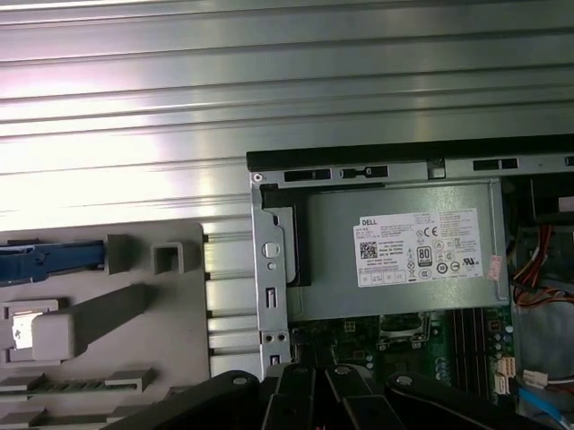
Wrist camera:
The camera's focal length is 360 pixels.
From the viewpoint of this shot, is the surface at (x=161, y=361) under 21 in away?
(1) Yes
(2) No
(1) Yes

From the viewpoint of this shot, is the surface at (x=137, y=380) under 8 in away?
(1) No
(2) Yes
(1) No

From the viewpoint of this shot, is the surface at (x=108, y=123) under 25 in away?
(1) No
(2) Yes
(2) Yes

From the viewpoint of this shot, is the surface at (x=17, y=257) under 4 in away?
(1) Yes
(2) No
(2) No

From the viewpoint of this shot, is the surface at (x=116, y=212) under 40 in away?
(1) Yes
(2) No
(1) Yes

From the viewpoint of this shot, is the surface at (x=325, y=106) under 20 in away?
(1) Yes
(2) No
(1) Yes

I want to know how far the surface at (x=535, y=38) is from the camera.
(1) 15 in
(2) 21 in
(1) 15 in

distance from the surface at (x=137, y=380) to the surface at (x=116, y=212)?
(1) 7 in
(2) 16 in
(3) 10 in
(1) 7 in

